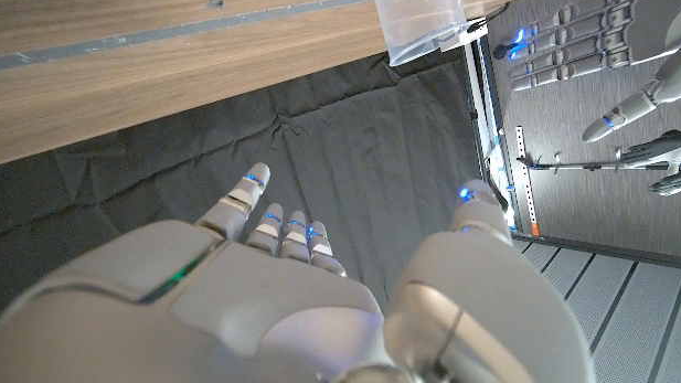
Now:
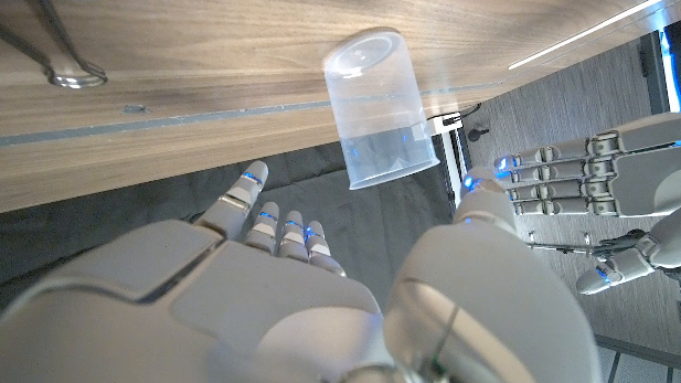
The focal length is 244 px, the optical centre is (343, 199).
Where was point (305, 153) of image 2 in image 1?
[328, 77]
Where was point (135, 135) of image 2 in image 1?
[206, 38]
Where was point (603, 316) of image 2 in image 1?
[625, 227]
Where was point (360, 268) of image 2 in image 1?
[385, 188]
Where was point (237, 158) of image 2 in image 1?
[271, 78]
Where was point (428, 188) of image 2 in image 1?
[450, 107]
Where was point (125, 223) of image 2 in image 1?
[183, 149]
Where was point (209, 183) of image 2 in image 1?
[245, 110]
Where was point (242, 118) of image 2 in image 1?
[286, 19]
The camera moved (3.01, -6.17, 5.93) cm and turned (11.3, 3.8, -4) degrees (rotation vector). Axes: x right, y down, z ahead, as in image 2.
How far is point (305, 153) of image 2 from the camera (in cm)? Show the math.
Same point in image 1: (328, 77)
Lens distortion: small, but non-square pixels can throw off triangulation
Estimated depth ≈ 63.7 cm
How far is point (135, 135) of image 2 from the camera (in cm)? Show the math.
Same point in image 1: (206, 38)
Lens distortion: small, but non-square pixels can throw off triangulation
Estimated depth ≈ 21.2 cm
